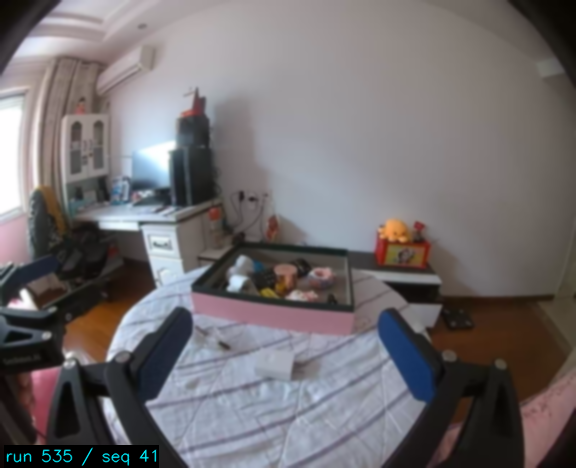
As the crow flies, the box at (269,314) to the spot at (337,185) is 117 centimetres.
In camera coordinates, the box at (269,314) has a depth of 34 centimetres.
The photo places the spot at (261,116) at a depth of 129 centimetres.
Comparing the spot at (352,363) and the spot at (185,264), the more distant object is the spot at (185,264).
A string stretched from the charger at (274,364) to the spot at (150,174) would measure 171 centimetres.
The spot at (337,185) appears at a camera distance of 134 centimetres.
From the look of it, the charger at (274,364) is 25 centimetres from the camera.
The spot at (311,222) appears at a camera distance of 146 centimetres.
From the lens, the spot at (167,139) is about 148 centimetres away.
